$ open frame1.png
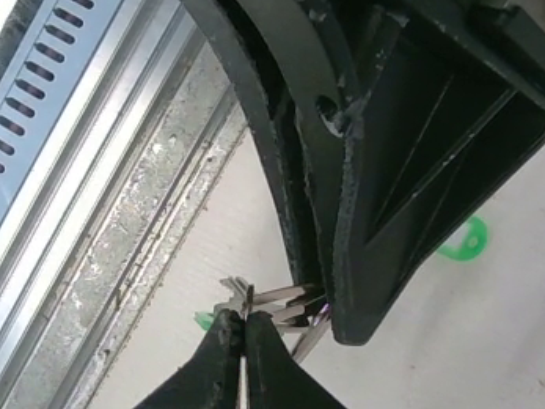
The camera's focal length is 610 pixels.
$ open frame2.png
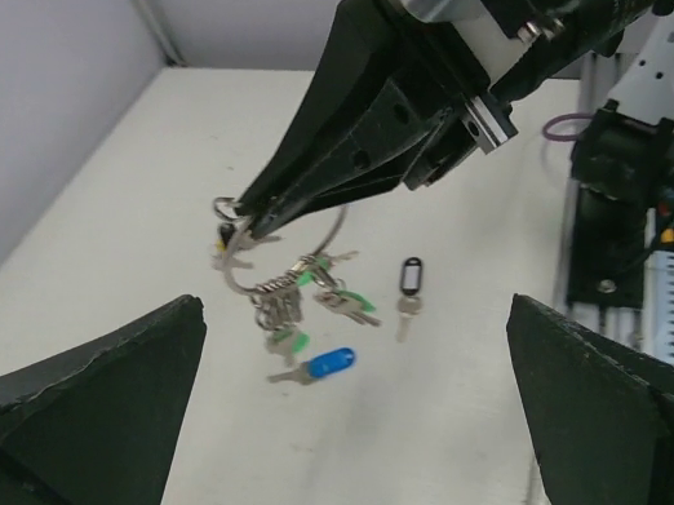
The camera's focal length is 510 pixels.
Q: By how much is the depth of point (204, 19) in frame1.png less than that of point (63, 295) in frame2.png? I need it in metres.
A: 0.52 m
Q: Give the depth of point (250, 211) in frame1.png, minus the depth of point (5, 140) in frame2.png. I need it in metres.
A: -0.41 m
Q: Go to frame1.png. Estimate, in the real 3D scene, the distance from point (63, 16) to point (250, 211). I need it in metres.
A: about 0.14 m
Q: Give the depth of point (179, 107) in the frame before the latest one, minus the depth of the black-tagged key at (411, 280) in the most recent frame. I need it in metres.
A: -0.22 m
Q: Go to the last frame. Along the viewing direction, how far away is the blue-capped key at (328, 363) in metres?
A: about 0.50 m
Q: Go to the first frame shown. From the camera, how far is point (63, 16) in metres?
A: about 0.32 m
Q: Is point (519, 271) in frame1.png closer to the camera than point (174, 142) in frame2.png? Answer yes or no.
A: yes
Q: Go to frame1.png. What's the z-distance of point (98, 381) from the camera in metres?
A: about 0.31 m
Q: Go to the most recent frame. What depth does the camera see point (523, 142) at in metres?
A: about 0.62 m
